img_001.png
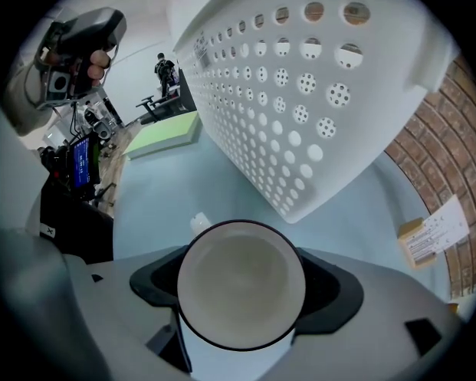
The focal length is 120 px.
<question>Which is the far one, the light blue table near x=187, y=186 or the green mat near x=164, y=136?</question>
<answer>the green mat</answer>
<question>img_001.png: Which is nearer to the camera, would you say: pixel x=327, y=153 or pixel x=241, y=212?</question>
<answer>pixel x=327, y=153</answer>
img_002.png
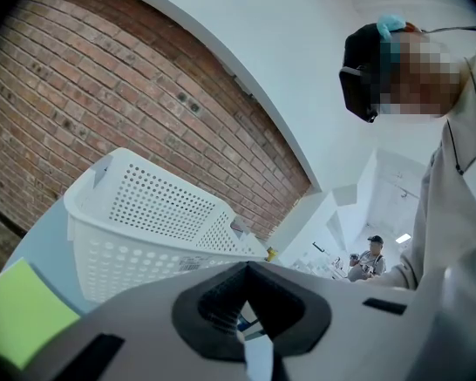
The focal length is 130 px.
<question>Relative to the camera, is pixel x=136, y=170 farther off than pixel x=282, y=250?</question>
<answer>nope</answer>
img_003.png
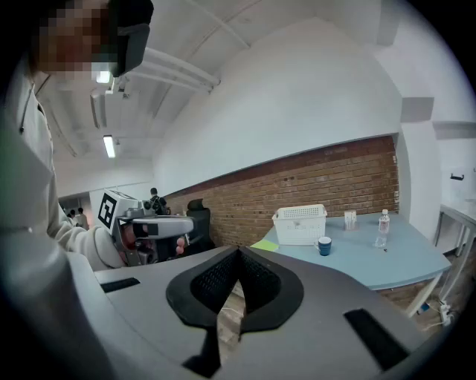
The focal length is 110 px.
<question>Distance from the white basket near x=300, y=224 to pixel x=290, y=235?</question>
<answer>10.7cm</answer>
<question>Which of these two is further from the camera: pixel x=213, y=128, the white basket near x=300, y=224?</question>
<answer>pixel x=213, y=128</answer>
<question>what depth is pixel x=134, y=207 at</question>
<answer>17.6cm</answer>
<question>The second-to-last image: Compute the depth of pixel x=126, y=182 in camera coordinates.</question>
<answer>27.2cm</answer>
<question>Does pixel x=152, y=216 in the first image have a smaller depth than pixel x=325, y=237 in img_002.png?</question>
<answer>yep</answer>
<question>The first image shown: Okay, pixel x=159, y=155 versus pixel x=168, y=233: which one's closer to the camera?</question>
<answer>pixel x=168, y=233</answer>
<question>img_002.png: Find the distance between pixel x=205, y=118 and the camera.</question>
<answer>54.6cm</answer>
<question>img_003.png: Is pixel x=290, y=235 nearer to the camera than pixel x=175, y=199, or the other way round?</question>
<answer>pixel x=290, y=235</answer>
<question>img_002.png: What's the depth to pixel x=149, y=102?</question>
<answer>42.2cm</answer>
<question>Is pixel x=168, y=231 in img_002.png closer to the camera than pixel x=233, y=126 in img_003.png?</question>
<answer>yep</answer>
